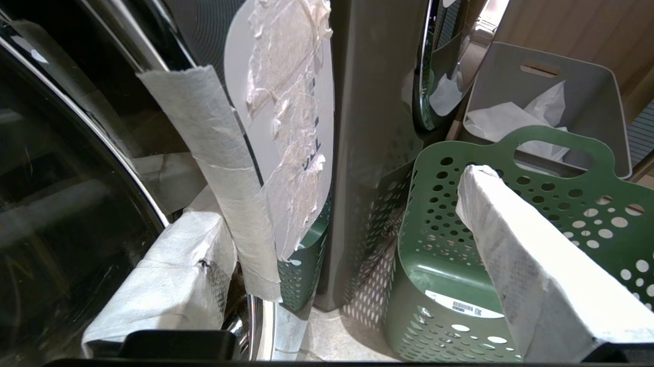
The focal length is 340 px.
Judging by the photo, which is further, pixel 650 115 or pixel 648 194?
pixel 650 115

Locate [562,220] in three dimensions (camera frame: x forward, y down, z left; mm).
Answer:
(496, 56, -351)

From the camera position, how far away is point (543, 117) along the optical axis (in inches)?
26.55

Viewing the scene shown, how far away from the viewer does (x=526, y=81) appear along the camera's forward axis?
2.354 ft

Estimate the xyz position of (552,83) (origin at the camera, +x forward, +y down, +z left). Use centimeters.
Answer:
(69.3, -20.8, -46.8)

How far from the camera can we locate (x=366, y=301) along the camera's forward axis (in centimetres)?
57.6

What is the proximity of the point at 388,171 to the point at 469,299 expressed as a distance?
37.6 cm

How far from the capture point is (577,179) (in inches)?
17.63

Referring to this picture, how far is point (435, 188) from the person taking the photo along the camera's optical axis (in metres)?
0.520

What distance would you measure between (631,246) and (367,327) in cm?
39.9

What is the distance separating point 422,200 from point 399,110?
9.16 inches

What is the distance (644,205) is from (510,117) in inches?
11.98

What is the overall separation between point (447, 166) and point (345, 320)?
312 mm

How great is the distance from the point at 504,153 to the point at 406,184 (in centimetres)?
13.9

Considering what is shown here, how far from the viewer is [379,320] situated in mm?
569

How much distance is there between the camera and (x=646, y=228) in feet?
1.421

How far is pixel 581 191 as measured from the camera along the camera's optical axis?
0.463m

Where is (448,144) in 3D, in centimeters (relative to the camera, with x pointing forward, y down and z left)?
(46.5, -5.4, -16.8)

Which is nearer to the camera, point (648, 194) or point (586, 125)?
point (648, 194)

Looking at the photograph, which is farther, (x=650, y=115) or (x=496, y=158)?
(x=650, y=115)

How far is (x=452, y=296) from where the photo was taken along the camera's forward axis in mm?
628
